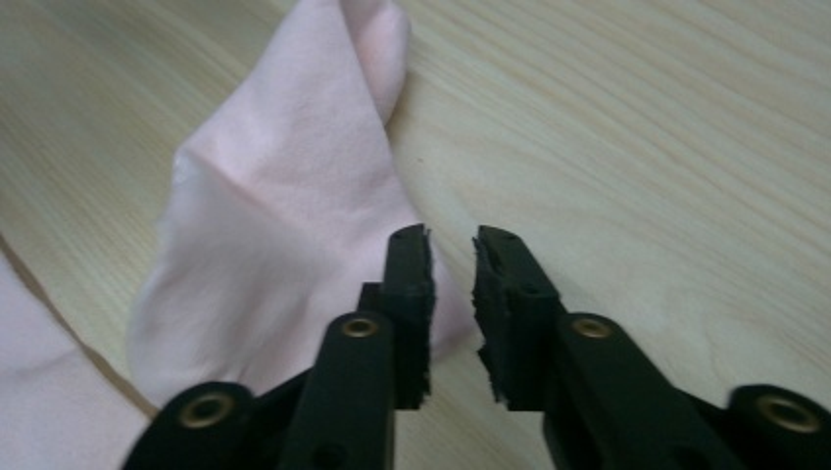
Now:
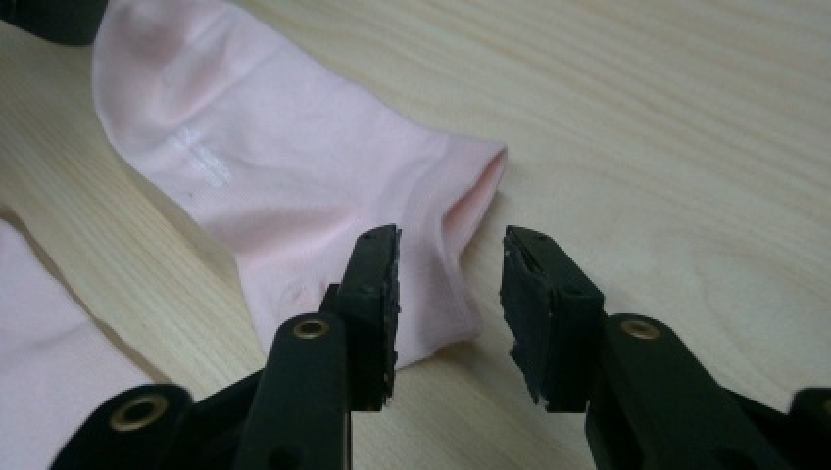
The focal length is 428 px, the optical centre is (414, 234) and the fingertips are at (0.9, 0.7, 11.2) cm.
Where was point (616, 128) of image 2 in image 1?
[635, 177]
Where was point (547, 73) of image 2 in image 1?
[570, 110]
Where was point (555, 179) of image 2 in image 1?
[573, 226]
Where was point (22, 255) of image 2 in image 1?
[1, 273]
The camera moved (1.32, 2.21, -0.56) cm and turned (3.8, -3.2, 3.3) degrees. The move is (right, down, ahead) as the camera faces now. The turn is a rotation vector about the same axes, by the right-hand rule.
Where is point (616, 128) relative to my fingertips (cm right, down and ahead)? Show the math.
In image 1: (635, 177)
Lens distortion: small
Corrected for the turn = (635, 177) rotated by (-3.8, 3.2, -3.3) degrees = (661, 191)
Parallax in y = 191 - 128 = 63 px
Pixels from centre = 191 - 234 = -43 px
Depth = (focal length * move down - pixels from centre * move ahead) / parallax = (428 * 2.21 - (-43) * (-0.56)) / 63 = (945.88 - 24.08) / 63 = 921.8 / 63 = 14.6 cm
Right of the camera = (x - centre x) * depth / focal length = (616 - 414) * 14.6 / 428 = 6.9 cm
Down from the camera = (y - centre y) * depth / focal length = (128 - 234) * 14.6 / 428 = -3.6 cm
Offset = (right, down, depth) - fingertips = (6.9, -3.6, 14.6) - (0.9, 0.7, 11.2) = (6.0, -4.3, 3.4) cm
If I closed now, would that point be between the fingertips? no
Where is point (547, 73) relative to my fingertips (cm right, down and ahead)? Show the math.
In image 1: (570, 110)
Lens distortion: small
Corrected for the turn = (570, 110) rotated by (-3.8, 3.2, -3.3) degrees = (588, 128)
Parallax in y = 128 - 73 = 55 px
Pixels from centre = 128 - 234 = -106 px
Depth = (focal length * move down - pixels from centre * move ahead) / parallax = (428 * 2.21 - (-106) * (-0.56)) / 55 = (945.88 - 59.36) / 55 = 886.52 / 55 = 16.1 cm
Right of the camera = (x - centre x) * depth / focal length = (547 - 414) * 16.1 / 428 = 5.0 cm
Down from the camera = (y - centre y) * depth / focal length = (73 - 234) * 16.1 / 428 = -6.1 cm
Offset = (right, down, depth) - fingertips = (5.0, -6.1, 16.1) - (0.9, 0.7, 11.2) = (4.1, -6.8, 4.9) cm
If I closed now, would that point be between the fingertips? no
